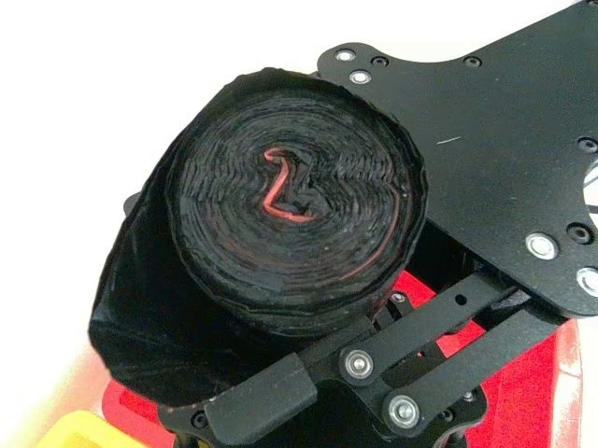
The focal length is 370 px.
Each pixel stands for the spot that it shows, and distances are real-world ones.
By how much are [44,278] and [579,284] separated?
222 millimetres

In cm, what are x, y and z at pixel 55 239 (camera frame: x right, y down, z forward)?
(-12.7, 0.7, 19.1)

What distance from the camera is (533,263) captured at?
0.071 metres

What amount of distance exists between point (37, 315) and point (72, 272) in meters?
0.028

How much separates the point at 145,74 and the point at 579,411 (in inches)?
12.42

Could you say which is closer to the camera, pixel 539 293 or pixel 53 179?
pixel 539 293

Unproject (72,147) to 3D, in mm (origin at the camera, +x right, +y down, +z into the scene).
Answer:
(-116, -40, 187)

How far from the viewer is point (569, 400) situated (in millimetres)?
204

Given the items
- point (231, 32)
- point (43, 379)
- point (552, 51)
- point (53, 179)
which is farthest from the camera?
point (231, 32)

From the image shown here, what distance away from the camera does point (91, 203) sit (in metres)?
0.208

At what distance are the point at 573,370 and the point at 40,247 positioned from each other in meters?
0.302

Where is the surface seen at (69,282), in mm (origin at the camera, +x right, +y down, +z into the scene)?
(-130, 32, 207)

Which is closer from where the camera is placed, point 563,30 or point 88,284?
point 563,30

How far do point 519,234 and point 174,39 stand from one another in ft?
0.791

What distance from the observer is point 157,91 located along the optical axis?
236 millimetres

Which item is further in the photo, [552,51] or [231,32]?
[231,32]

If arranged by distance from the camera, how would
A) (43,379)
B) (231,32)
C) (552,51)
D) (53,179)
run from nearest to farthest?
(552,51), (53,179), (43,379), (231,32)

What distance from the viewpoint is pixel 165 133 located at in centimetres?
25.5

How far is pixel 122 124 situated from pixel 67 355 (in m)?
0.142

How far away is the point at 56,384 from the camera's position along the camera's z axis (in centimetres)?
21.6

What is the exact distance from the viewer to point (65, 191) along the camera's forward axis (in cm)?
19.0

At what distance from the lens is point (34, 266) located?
0.183 m

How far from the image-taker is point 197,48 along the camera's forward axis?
0.265 meters
